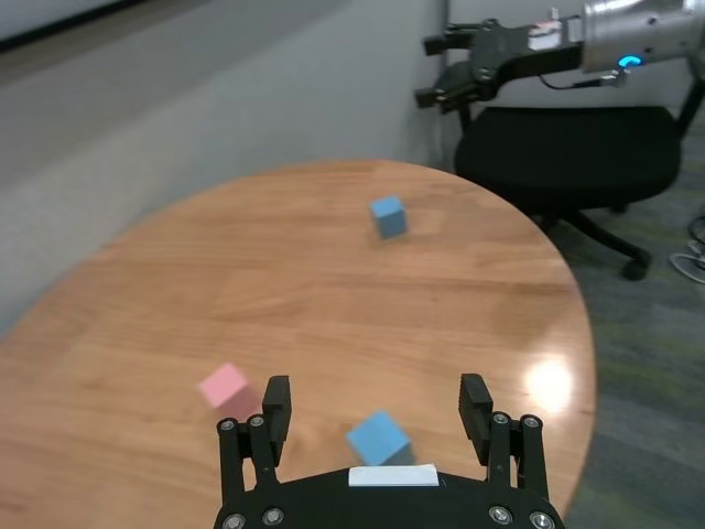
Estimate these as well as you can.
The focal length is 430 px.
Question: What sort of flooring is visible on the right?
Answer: Dark greyish carpet

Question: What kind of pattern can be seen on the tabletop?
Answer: Light wood grain

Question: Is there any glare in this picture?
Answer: Yes, a bright light reflects off the right side of the tabletop.

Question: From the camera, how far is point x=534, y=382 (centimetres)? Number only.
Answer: 31.0

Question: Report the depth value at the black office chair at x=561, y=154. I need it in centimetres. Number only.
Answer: 108.9

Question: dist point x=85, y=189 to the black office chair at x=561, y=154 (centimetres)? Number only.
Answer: 104.7

